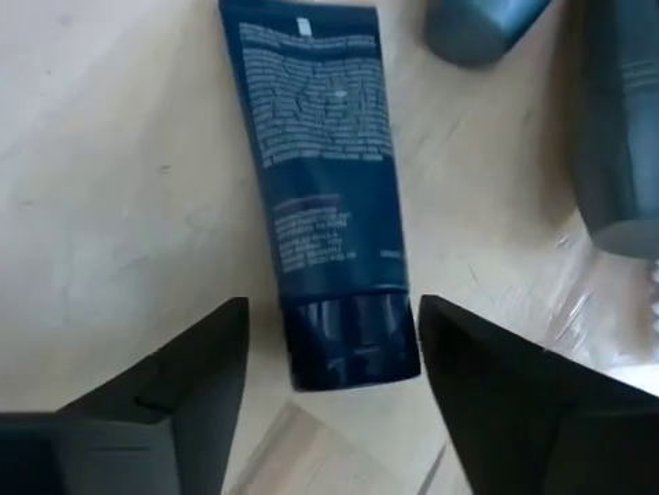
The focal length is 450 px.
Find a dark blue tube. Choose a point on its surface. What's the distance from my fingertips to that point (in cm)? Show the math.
Where the fingertips would meet: pixel (343, 322), depth ≈ 10.9 cm
Dark blue tube: pixel (301, 46), depth ≈ 11.0 cm
Forward = object depth − fingertip depth = 11.0 − 10.9 = 0.1 cm
Right of the fingertips ≈ -1.0 cm
Down from the fingertips ≈ -6.8 cm
Distance = √(forward² + right² + down²) = √(0.1² + (-1.0)² + (-6.8)²) = 6.9 cm
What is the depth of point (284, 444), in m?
0.109
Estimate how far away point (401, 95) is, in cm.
12.9
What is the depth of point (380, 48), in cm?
11.9
